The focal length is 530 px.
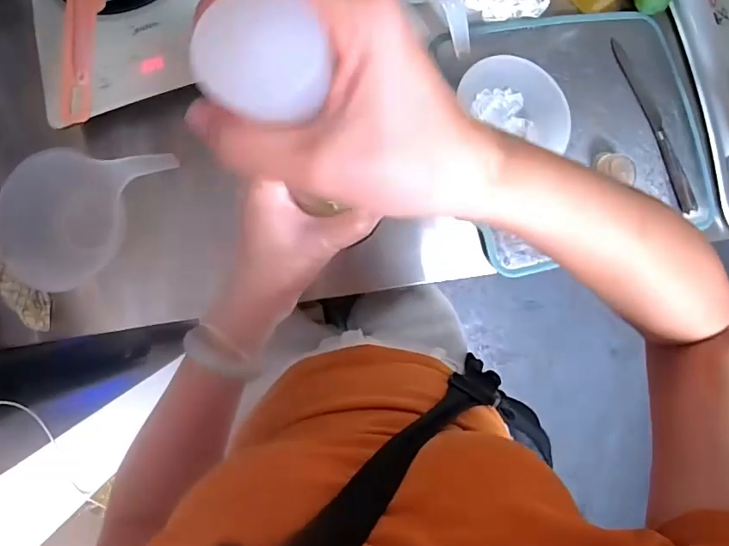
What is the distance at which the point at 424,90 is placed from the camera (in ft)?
0.54

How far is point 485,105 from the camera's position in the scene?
0.56m

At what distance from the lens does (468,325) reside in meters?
1.40

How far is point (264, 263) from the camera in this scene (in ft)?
1.13

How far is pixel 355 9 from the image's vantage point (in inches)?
5.56

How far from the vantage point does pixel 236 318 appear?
13.81 inches

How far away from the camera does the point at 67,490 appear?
1.743 feet

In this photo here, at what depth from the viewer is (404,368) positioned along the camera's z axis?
0.44 m

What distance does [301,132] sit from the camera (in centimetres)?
15.7
